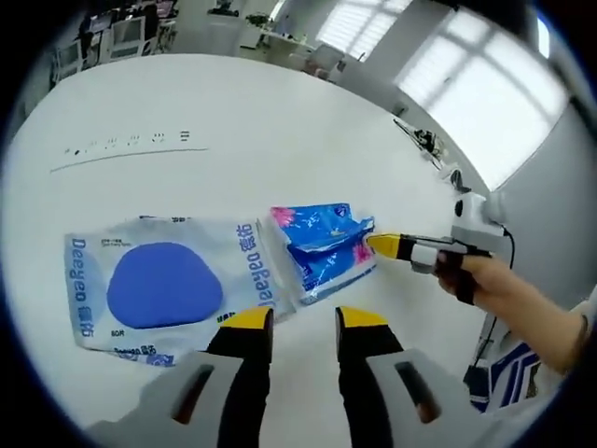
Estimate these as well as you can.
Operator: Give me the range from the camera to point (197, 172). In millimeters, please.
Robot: 210
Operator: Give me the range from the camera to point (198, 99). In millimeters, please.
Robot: 288
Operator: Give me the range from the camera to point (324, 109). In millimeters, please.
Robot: 498
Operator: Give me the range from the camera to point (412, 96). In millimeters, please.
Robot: 1678
